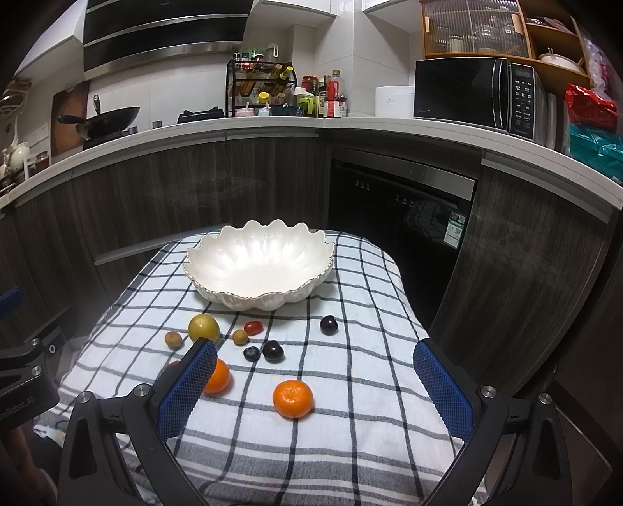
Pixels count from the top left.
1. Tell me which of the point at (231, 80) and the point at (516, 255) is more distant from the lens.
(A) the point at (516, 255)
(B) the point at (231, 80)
B
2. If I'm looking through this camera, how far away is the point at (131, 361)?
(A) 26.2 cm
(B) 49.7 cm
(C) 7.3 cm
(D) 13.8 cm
A
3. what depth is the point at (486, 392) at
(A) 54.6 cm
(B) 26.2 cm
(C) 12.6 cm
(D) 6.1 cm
D
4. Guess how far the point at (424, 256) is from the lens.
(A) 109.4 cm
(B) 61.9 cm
B
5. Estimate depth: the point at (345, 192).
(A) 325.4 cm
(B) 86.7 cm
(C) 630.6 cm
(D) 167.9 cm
B
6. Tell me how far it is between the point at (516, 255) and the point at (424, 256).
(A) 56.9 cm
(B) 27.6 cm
B
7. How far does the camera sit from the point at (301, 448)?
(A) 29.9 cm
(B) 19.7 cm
B
